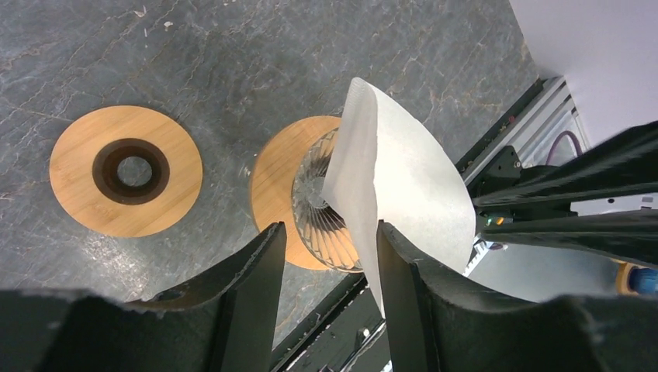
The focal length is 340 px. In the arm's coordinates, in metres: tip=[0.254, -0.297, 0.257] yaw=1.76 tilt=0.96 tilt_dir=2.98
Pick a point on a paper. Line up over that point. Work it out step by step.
Paper: pixel (393, 182)
Going straight down, the gripper lands at: (269, 213)
Offset right in the picture ≈ 0.032 m
Offset up in the picture ≈ 0.020 m
Picture right, in the arm's axes = (cos(yaw), sin(yaw)) = (cos(1.76), sin(1.76)) = (-0.188, 0.982)
Picture up, in the arm's axes = (-sin(yaw), cos(yaw)) = (-0.982, -0.188)
Move = offset right × picture right + offset up × picture up = 0.032 × (-0.188, 0.982) + 0.020 × (-0.982, -0.188) = (-0.026, 0.028) m
Target = tip + move = (0.254, -0.297) + (-0.026, 0.028) = (0.228, -0.269) m
Length of the move = √((-0.026)² + 0.028²) = 0.038 m
Lined up to begin with (within 0.02 m)? 0.038 ≥ 0.02, so no
